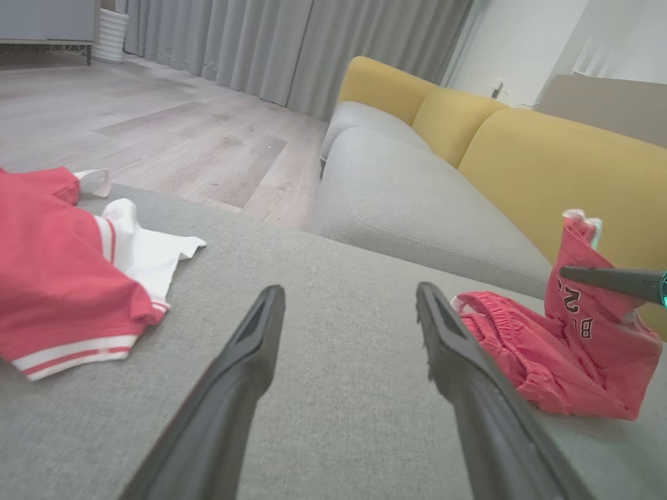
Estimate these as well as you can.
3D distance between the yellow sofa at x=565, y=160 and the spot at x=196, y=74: 3.628m.
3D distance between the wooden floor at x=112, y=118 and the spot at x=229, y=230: 1.728m.
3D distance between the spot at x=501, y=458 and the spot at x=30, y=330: 0.244m.
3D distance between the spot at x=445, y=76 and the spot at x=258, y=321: 3.950m.
